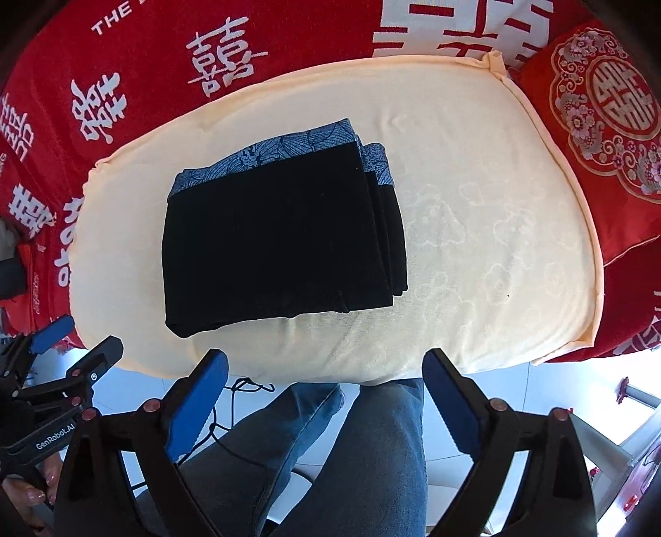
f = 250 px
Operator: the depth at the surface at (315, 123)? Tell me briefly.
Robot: The depth is 33.7 centimeters.
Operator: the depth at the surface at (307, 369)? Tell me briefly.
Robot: The depth is 33.8 centimeters.
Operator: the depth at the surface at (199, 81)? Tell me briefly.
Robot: The depth is 33.1 centimeters.
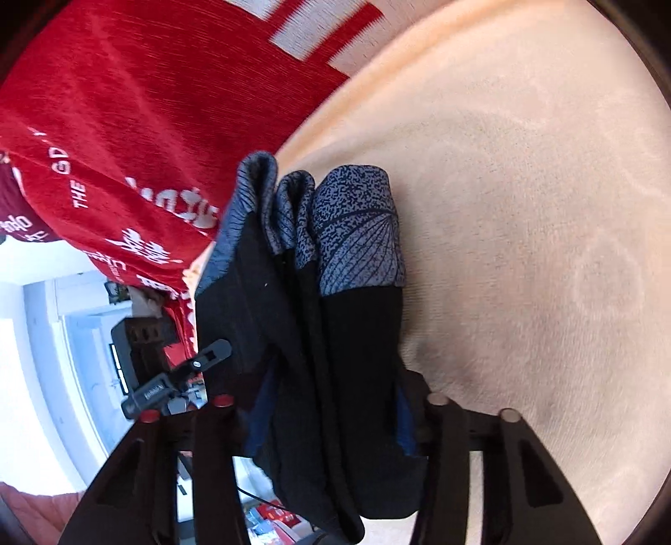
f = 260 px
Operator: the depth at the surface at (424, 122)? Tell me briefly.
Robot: The depth is 10.8 centimeters.
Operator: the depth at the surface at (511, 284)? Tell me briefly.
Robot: The depth is 8.3 centimeters.
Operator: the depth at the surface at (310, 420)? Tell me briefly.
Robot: The depth is 9.8 centimeters.
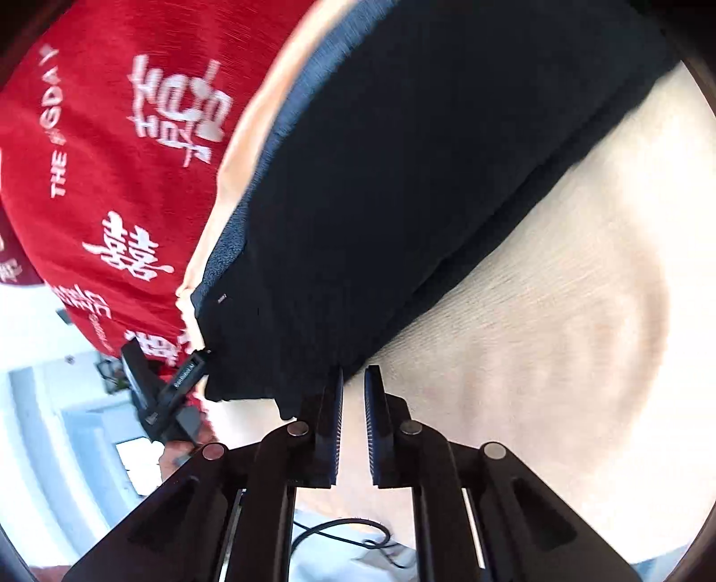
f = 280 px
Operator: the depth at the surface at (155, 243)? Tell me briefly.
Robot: The depth is 39.3 centimeters.
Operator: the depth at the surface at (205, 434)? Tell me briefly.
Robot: The depth is 30.7 centimeters.
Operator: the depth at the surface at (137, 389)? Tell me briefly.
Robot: The depth is 25.4 centimeters.
